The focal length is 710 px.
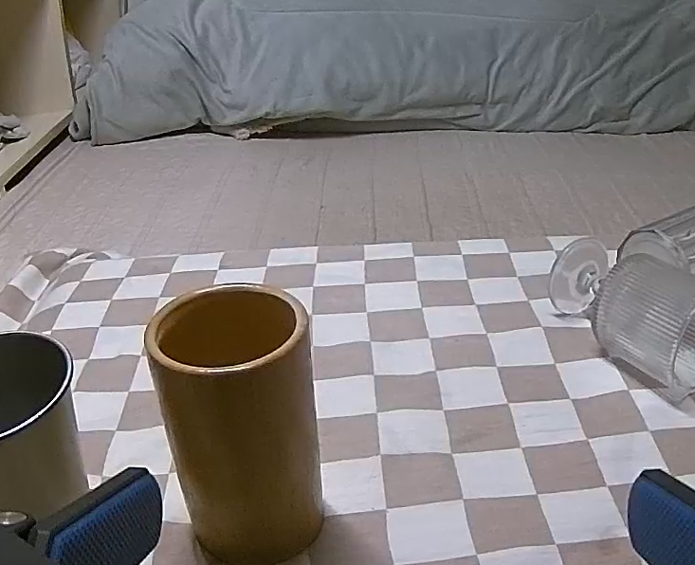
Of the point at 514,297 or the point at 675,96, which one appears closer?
the point at 514,297

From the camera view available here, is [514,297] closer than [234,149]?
Yes

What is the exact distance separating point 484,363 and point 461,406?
46mm

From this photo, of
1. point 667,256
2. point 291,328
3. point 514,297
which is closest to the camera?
point 291,328

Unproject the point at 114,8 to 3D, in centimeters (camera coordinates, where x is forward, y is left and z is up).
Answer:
(136.4, 49.8, 58.0)

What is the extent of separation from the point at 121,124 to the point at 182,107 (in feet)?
0.326

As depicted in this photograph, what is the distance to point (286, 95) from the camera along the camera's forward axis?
106.0 cm

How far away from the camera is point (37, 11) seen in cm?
106.3

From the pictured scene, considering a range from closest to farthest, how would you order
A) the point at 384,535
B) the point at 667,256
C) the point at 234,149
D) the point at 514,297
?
the point at 384,535 → the point at 667,256 → the point at 514,297 → the point at 234,149

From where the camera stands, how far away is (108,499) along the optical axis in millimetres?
120

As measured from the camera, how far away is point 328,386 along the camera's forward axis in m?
0.442

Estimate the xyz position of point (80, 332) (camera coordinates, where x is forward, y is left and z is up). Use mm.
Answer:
(500, 199, -36)

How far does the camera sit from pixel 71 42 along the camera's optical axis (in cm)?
128.3

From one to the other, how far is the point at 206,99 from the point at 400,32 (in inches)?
12.77

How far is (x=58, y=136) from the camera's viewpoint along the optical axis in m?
1.112

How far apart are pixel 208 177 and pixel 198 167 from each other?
0.046m

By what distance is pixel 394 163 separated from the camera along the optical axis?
999 millimetres

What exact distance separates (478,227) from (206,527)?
579mm

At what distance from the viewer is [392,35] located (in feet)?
3.540

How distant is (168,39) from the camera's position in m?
1.054

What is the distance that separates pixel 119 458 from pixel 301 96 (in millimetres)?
779

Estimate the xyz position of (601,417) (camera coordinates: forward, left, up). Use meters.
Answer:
(0.399, -0.151, -0.081)

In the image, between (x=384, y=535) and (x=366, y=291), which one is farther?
(x=366, y=291)
